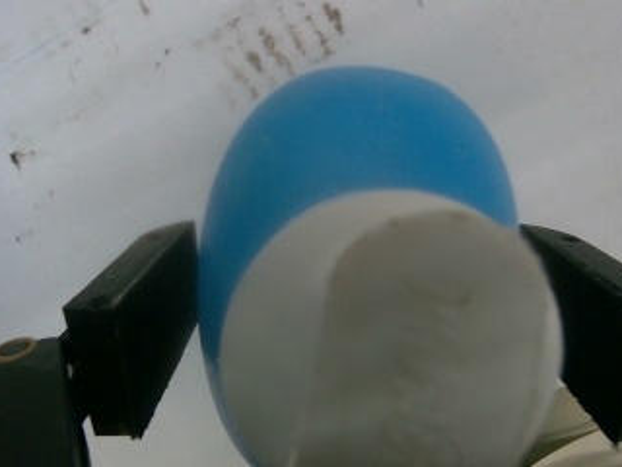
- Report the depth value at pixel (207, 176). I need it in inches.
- approximately 8.8 in
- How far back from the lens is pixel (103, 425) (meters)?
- approximately 0.075 m
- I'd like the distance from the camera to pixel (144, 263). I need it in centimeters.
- approximately 8.2 cm
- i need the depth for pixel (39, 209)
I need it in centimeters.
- approximately 22.5 cm
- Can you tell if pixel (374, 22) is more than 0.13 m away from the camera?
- yes
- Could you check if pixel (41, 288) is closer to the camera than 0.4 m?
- yes
